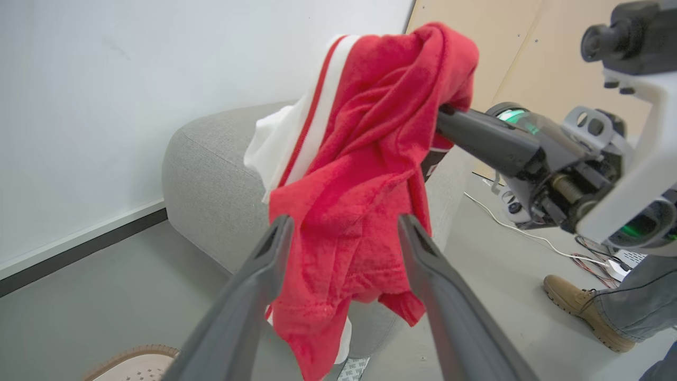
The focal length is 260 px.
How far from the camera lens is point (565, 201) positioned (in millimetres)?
138

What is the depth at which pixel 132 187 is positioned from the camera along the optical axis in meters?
0.582

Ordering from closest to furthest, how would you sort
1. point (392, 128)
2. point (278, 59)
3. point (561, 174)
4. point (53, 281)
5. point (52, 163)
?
point (392, 128), point (561, 174), point (52, 163), point (53, 281), point (278, 59)

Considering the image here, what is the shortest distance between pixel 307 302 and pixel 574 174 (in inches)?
6.03

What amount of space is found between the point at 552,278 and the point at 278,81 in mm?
1062

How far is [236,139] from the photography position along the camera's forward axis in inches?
18.03

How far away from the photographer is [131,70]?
0.469m

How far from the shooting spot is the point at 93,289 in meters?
0.499

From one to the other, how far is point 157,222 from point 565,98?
160.4 cm

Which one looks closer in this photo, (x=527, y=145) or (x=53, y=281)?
(x=527, y=145)

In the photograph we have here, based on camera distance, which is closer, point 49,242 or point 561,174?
point 561,174

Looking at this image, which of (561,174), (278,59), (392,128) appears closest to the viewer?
(392,128)

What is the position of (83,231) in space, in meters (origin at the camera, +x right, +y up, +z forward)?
(-0.536, -0.101, 0.532)

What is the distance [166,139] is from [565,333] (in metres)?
1.149

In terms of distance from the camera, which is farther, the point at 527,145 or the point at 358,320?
the point at 358,320

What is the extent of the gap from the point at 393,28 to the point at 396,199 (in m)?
1.391

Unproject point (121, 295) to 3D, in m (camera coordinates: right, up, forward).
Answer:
(-0.429, -0.223, 0.505)

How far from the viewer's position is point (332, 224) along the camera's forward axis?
0.115 meters

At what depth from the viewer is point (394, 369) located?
506mm

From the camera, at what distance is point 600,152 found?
0.131 m

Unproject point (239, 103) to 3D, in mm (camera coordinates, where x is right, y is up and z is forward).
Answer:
(-273, 227, 725)

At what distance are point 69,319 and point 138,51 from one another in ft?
1.668

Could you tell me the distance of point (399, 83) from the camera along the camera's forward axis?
0.350 feet
